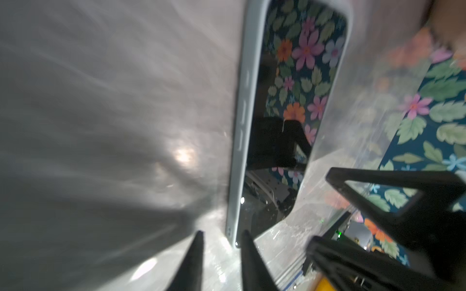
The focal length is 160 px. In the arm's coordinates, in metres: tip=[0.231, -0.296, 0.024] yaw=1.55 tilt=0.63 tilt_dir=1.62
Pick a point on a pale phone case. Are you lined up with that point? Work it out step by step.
Pale phone case: at (244, 105)
Spot straight below the gripper: (209, 222)
Offset right in the picture ~ 0.020 m
Offset up in the picture ~ 0.068 m
Picture right, in the arm's axes = (cos(yaw), sin(yaw)) = (cos(1.55), sin(1.55)) = (0.021, 1.000)
Picture up, in the arm's axes = (-sin(yaw), cos(yaw)) = (-1.000, 0.021)
Move = offset right * picture right + offset up * picture up = 0.020 * (0.021, 1.000) + 0.068 * (-1.000, 0.021) = (-0.068, 0.021) m
Goal = tip + move = (0.231, -0.296) + (-0.068, 0.021) = (0.163, -0.275) m
Length of the move = sqrt((-0.068)**2 + 0.021**2) = 0.071 m
Lined up (within 0.02 m)? 0.071 >= 0.02, so no
